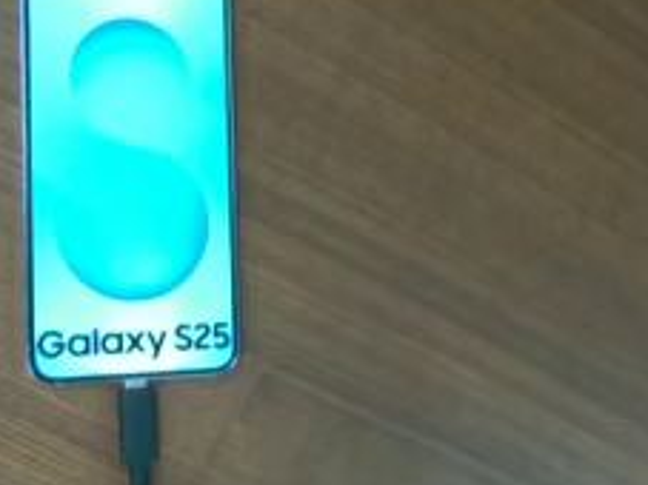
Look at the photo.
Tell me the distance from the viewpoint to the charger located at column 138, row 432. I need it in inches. 12.3 inches
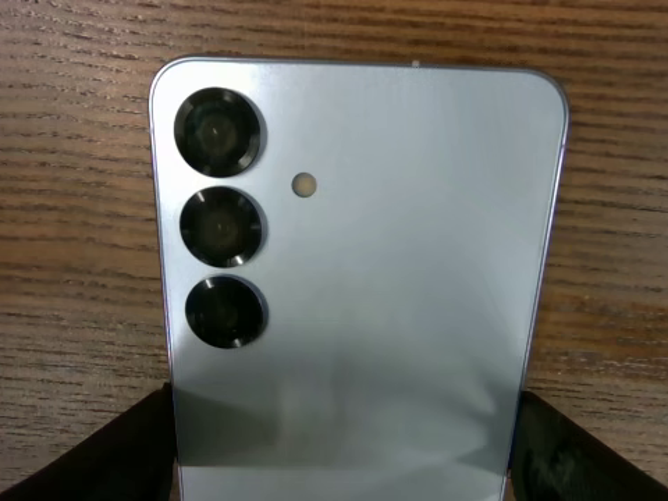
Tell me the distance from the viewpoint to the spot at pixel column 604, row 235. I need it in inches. 3.4 inches
